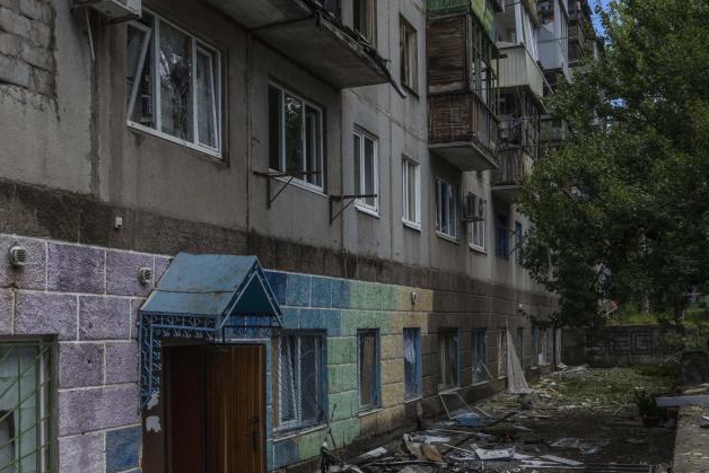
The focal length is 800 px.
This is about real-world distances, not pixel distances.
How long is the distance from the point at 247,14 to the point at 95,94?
304 centimetres

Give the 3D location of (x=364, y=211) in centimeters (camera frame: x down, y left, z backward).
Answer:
(-39, -12, -1356)

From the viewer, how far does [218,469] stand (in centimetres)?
856

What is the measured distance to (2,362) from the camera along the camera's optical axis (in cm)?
600

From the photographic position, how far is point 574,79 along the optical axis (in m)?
23.8

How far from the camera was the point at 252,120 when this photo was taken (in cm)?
1001

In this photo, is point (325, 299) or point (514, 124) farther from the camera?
point (514, 124)

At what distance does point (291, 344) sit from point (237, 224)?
2465mm

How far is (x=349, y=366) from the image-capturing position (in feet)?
41.2

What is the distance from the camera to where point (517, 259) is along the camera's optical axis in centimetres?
2639

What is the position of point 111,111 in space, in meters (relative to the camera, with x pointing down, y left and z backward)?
(-1.15, 2.24, -7.24)

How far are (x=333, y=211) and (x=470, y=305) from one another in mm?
8764

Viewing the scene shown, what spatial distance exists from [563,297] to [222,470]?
45.4 ft

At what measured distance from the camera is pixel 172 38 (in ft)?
28.3

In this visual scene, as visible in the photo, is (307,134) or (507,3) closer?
(307,134)

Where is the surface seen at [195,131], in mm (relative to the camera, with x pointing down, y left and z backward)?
(-1158, 1778, -8873)

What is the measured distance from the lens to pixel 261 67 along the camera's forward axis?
10.3m

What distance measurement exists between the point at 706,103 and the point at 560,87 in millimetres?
7704

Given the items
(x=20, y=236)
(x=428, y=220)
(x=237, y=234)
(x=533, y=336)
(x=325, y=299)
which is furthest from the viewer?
(x=533, y=336)

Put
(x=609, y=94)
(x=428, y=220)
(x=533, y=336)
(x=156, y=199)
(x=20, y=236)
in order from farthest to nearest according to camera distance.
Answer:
1. (x=533, y=336)
2. (x=609, y=94)
3. (x=428, y=220)
4. (x=156, y=199)
5. (x=20, y=236)

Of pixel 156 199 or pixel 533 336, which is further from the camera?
pixel 533 336

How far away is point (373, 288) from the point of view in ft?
45.3

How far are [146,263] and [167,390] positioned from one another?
6.17 ft
